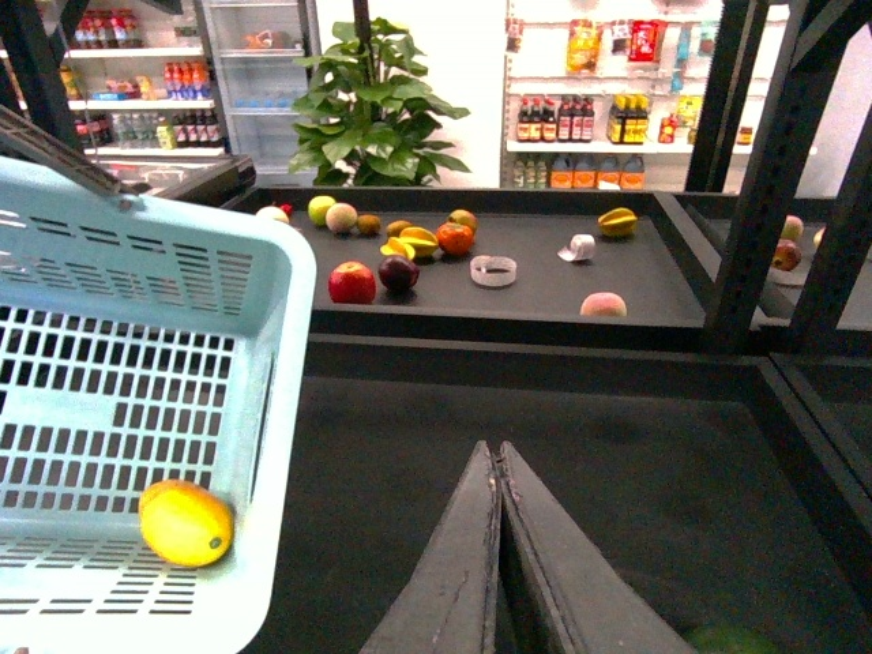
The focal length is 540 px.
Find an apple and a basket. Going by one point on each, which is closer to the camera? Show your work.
Apple: pixel (352, 279), depth ≈ 104.4 cm
Basket: pixel (156, 314), depth ≈ 50.6 cm
Compare the depths: 50.6 < 104.4
Closer to the camera: basket
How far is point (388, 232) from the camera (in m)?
1.317
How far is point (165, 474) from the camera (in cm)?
49.5
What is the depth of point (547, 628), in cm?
6.3
